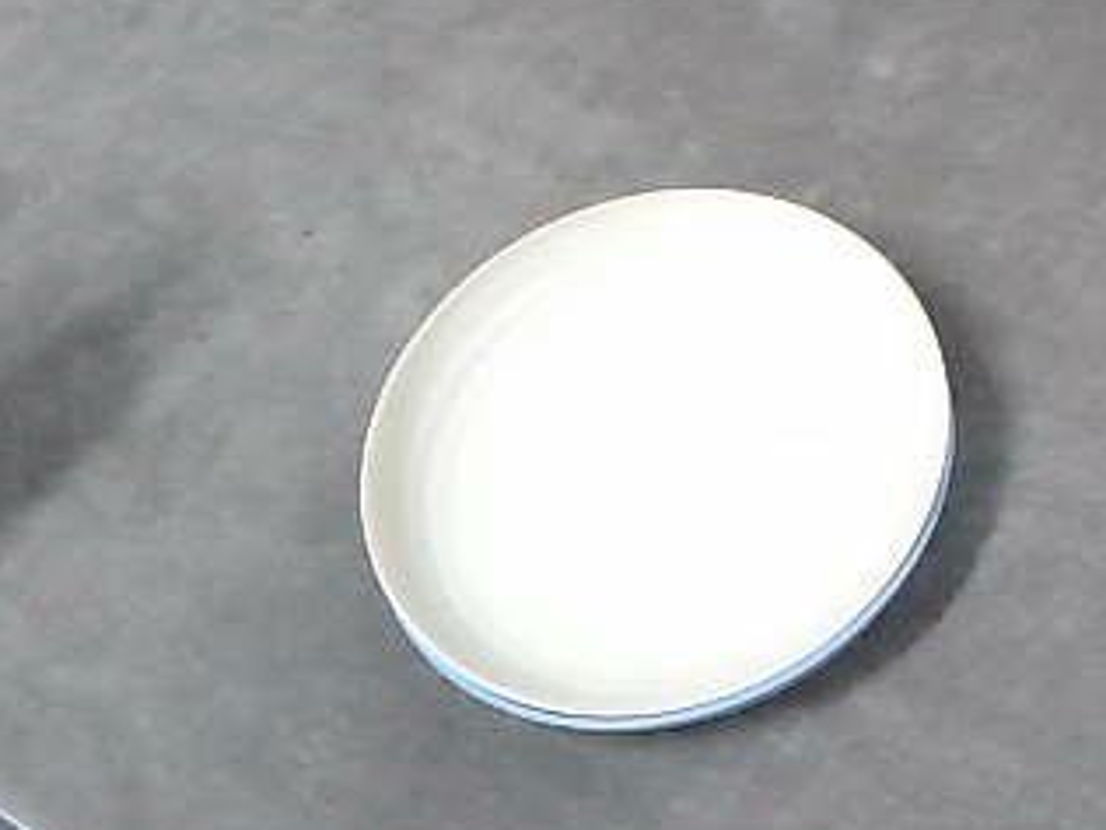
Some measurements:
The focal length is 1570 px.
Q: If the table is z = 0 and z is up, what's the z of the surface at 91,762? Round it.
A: 0.00 m
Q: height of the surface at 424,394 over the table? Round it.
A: 0.02 m
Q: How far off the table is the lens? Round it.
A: 0.44 m
